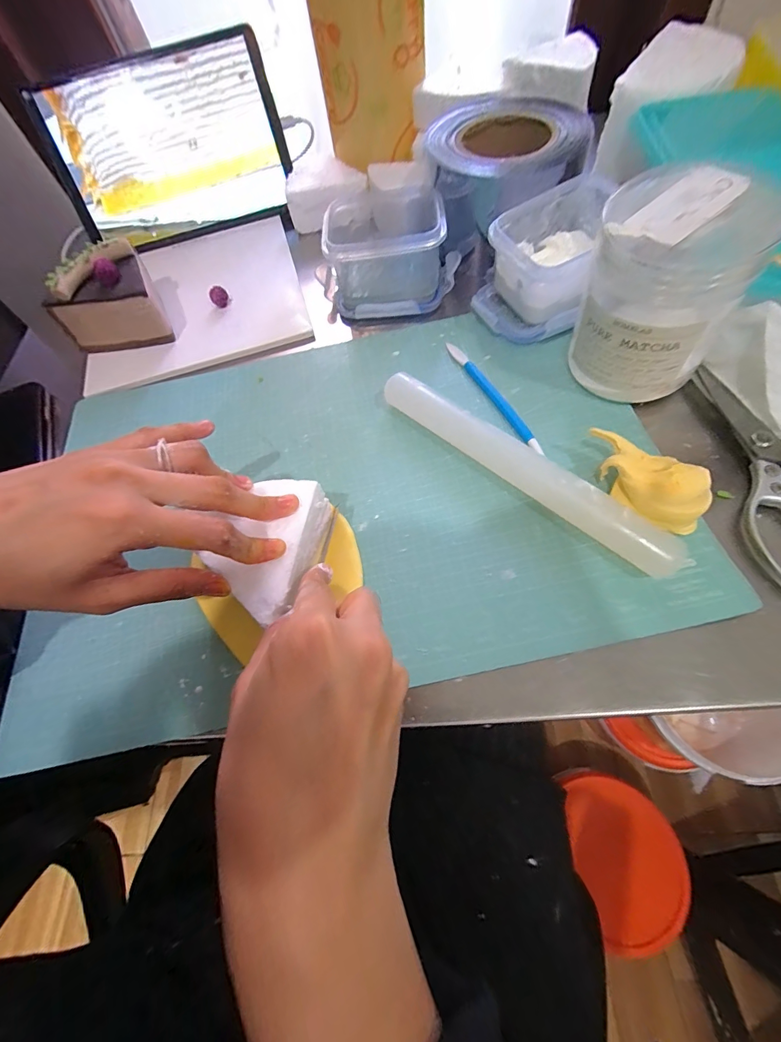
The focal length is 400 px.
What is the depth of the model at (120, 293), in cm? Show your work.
Endpoints: (90, 244), (139, 348)
Actual size ≈ 10.5 cm
Size in pixels = √((139 − 90)² + (348 − 244)²) = 115 px
Distance = focal length × actual size / size in pixels = 400 × 10.5 / 115 = 36.5 cm
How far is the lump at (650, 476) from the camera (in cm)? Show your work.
Endpoints: (591, 435), (712, 482)
Actual size ≈ 8.0 cm
Size in pixels = √((712 − 591)² + (482 − 435)²) = 130 px
Distance = focal length × actual size / size in pixels = 400 × 8.0 / 130 = 24.6 cm
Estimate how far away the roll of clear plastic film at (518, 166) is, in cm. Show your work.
Endpoints: (446, 226), (591, 121)
Actual size ≈ 16.8 cm
Size in pixels = √((591 − 446)² + (226 − 121)²) = 179 px
Distance = focal length × actual size / size in pixels = 400 × 16.8 / 179 = 37.5 cm
